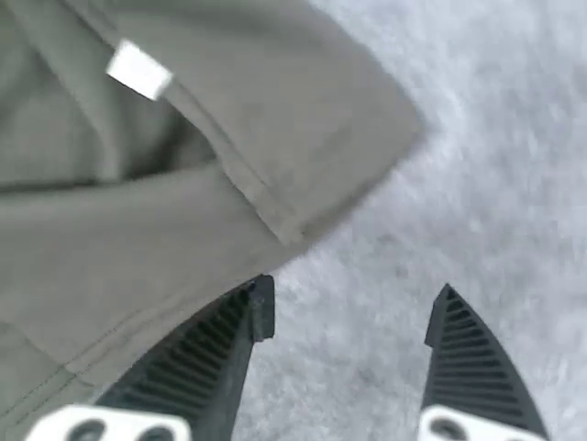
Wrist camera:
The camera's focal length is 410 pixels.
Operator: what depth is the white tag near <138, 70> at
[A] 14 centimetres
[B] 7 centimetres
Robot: A
